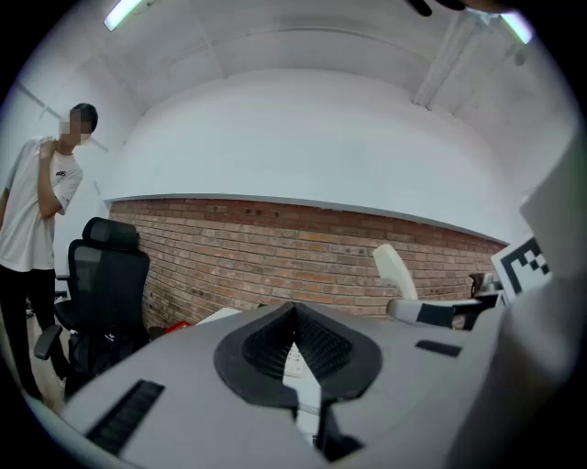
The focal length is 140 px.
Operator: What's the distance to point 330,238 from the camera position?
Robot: about 32.0 inches
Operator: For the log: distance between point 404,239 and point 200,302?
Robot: about 56.6 inches
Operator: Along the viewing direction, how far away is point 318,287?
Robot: about 30.2 inches
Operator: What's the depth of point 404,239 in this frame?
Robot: about 30.6 inches
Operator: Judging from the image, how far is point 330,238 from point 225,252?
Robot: about 26.4 inches
